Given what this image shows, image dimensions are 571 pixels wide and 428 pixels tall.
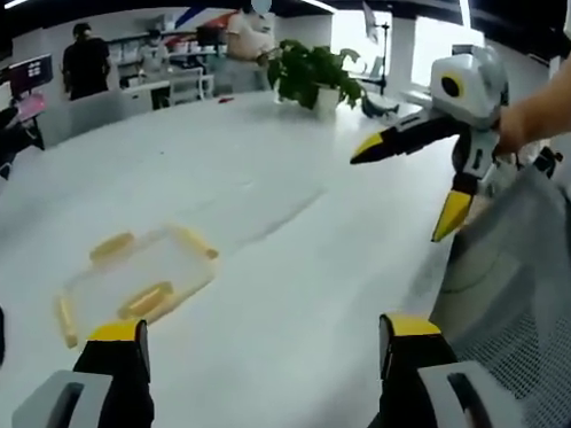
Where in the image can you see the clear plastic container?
(137, 281)

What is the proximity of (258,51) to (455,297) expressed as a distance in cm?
182.7

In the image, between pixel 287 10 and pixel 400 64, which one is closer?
pixel 400 64

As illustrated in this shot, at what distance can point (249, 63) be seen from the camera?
1523 mm

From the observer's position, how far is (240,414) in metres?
0.14

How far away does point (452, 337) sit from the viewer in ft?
0.60

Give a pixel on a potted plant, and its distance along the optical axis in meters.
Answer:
(311, 71), 0.694 meters

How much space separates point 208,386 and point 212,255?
5.91 inches

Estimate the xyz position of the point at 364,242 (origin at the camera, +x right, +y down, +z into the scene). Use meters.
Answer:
(0.103, 0.038, 0.307)

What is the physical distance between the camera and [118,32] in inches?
114.58

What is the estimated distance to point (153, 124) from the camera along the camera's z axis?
74.6 centimetres

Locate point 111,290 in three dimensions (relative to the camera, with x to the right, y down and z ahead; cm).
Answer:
(-18.9, 8.7, 20.9)

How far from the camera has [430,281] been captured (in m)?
0.25

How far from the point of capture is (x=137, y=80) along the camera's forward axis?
311.8cm

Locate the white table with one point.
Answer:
(281, 171)

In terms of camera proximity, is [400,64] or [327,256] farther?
[400,64]

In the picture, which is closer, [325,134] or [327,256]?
[327,256]

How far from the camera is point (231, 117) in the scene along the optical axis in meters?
0.79

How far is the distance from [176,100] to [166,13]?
306.1cm

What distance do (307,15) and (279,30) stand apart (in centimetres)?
95.3
